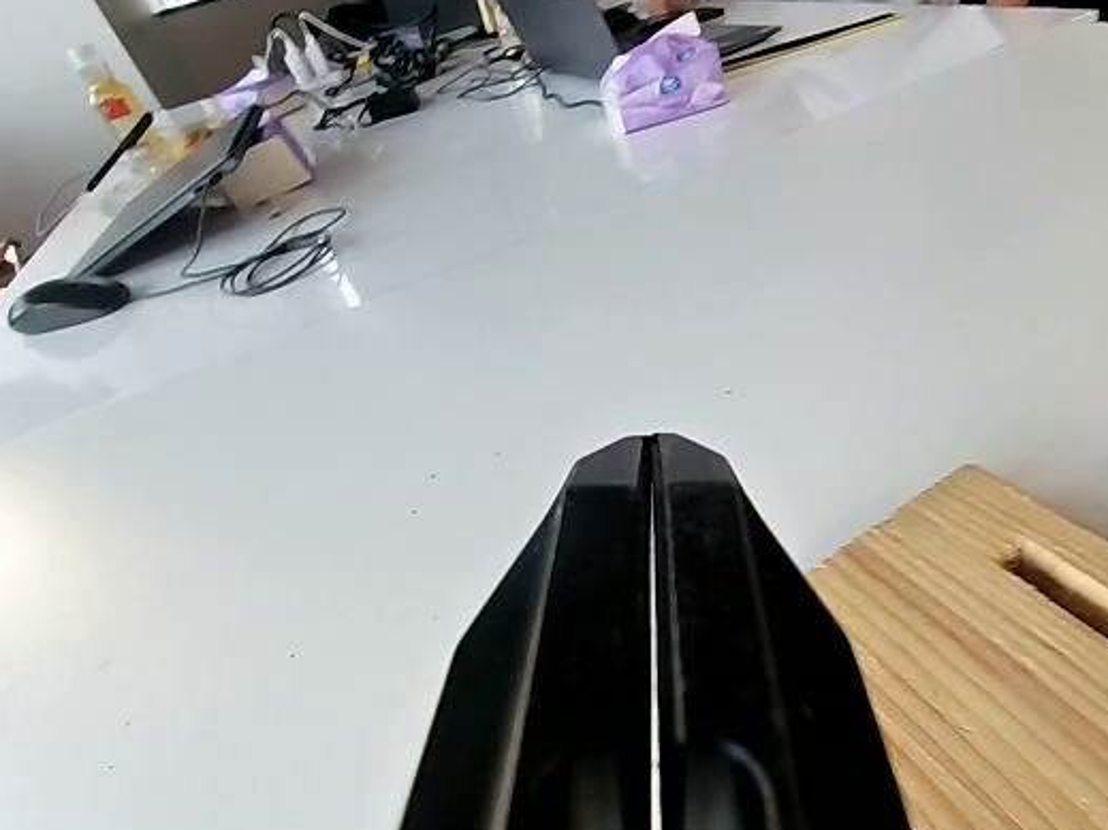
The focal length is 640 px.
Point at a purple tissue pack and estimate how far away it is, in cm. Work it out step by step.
Location: (665, 69)
Edge pixels: (600, 93), (718, 55)
Span in pixels = sqrt((718 - 600)**2 + (93 - 55)**2) = 124 px
Physical span ~ 12.5 cm
Depth = focal length * physical span / span in pixels = 640 * 12.5 / 124 = 64.5 cm
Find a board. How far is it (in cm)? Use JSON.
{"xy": [1036, 707], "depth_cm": 15.9}
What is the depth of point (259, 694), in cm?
23.8
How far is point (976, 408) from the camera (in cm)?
27.4
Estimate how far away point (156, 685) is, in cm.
25.1
